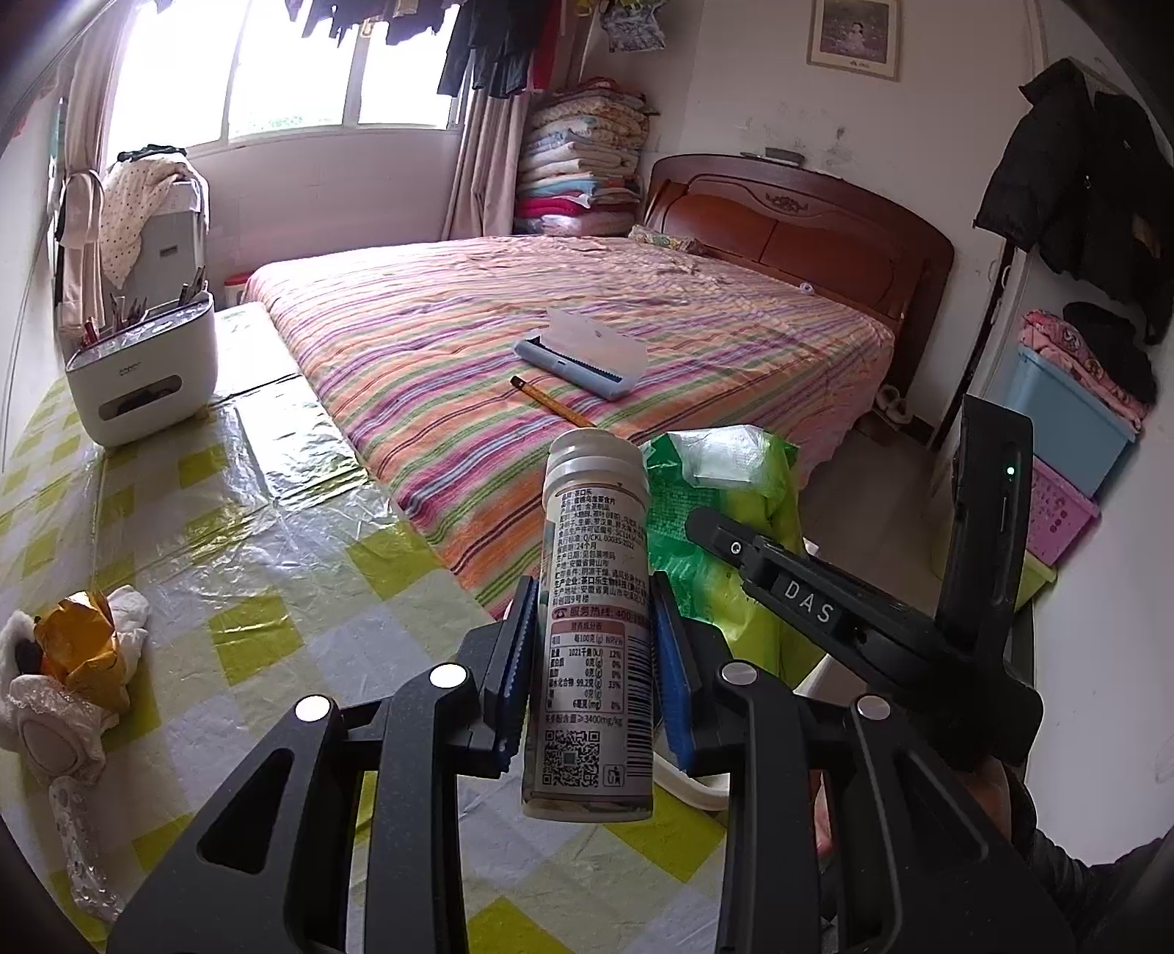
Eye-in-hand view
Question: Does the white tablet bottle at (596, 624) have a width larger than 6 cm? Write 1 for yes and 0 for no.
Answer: 0

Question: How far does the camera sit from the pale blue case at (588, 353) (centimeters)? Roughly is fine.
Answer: ~52 cm

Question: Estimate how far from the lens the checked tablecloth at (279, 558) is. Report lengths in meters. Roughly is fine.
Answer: ~0.25 m

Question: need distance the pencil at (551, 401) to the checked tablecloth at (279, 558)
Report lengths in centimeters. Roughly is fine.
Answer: ~30 cm

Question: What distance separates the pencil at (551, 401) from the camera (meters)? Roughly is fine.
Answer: ~0.45 m

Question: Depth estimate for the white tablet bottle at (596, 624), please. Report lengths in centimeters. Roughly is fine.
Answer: ~10 cm

